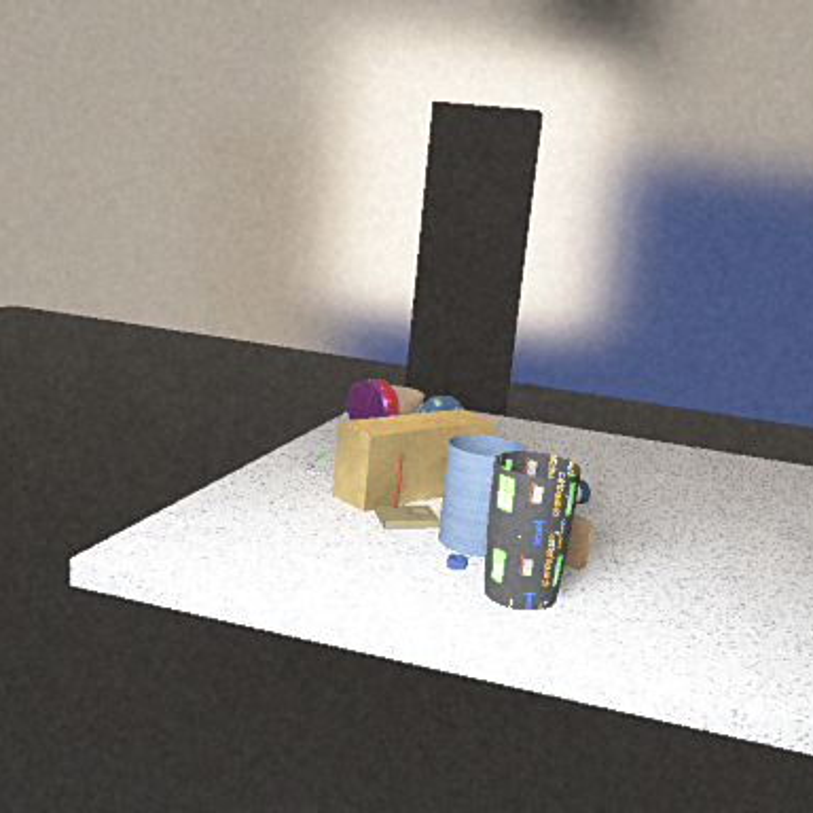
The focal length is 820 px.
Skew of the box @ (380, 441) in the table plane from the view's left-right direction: 39 degrees
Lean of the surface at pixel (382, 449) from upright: 0 degrees
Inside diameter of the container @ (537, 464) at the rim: 78mm
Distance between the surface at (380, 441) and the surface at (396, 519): 93mm
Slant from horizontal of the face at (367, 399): 89 degrees
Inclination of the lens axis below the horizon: 13 degrees
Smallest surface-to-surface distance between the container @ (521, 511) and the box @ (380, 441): 203mm
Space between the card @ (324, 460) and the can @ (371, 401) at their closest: 124mm
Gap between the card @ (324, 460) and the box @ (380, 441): 77mm
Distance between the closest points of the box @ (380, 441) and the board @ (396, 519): 8mm
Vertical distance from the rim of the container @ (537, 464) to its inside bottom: 121mm
